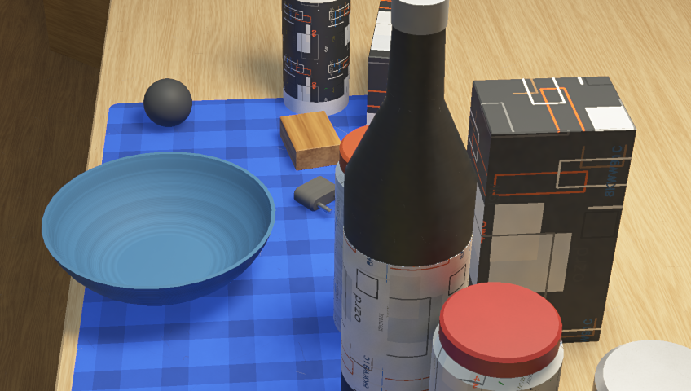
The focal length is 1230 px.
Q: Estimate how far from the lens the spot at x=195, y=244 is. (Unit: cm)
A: Depth: 94.2 centimeters.
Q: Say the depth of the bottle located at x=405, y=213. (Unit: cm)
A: I'd say 66.9 centimeters.
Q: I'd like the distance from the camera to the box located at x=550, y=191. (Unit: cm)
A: Estimated at 78.3 centimeters.
